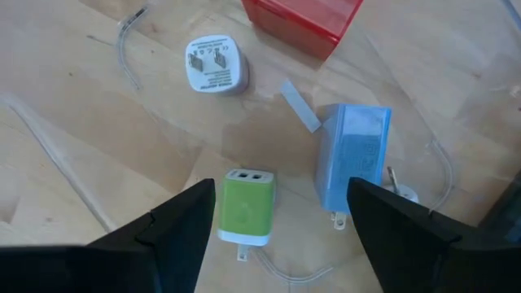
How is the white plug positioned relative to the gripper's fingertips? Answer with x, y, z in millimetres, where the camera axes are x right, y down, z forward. (-35, -61, 33)
